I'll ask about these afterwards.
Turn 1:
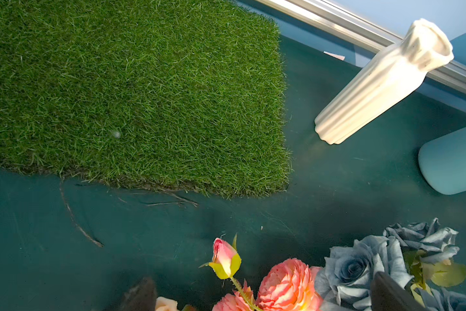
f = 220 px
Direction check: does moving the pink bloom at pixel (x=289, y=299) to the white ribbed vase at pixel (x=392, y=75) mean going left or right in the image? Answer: Right
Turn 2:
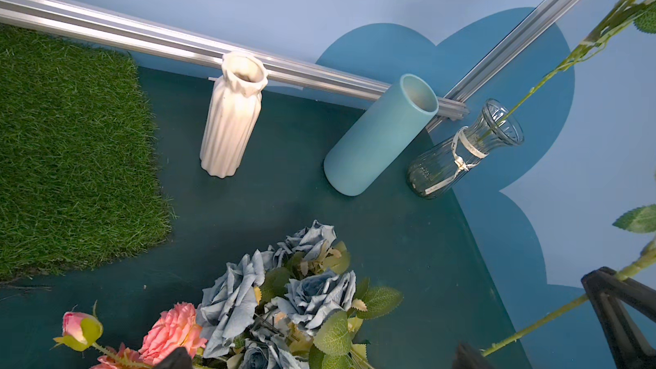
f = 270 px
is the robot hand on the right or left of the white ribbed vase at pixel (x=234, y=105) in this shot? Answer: Right
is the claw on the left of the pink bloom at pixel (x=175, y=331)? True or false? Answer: False
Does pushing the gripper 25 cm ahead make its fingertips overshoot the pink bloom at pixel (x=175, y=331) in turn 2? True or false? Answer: True
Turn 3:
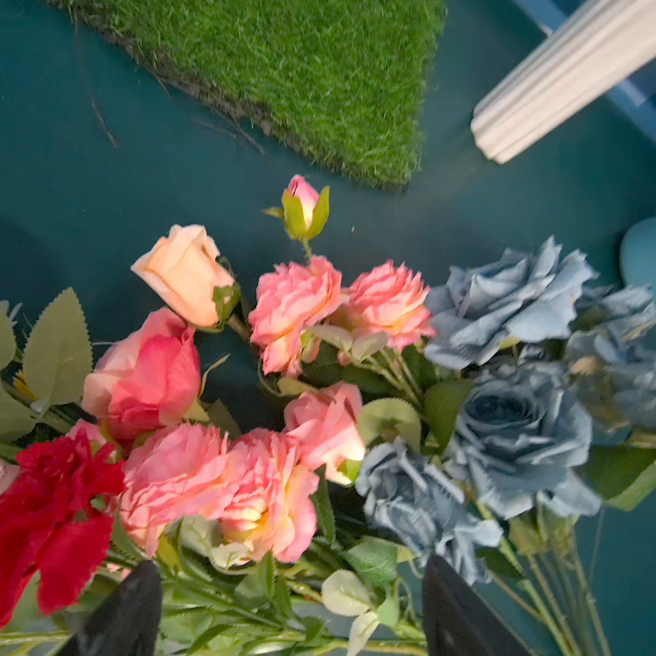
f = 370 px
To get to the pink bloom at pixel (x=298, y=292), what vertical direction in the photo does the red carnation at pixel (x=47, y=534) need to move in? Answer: Up
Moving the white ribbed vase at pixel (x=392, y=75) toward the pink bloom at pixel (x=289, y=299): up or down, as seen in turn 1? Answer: Down
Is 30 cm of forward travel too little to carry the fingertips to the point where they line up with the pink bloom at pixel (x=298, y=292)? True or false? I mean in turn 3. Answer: False
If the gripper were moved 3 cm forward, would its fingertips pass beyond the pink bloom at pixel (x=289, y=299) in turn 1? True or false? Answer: False
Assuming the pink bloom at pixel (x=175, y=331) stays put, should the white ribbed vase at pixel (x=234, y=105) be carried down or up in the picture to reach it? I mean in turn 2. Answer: Down
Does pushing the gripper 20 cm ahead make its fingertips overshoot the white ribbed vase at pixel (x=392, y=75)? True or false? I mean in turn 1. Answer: True
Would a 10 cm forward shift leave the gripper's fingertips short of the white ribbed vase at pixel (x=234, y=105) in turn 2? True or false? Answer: True
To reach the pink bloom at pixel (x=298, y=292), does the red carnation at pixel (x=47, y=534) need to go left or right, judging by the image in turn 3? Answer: Right
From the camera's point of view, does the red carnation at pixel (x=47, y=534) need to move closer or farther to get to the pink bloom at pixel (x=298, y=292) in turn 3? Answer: Farther
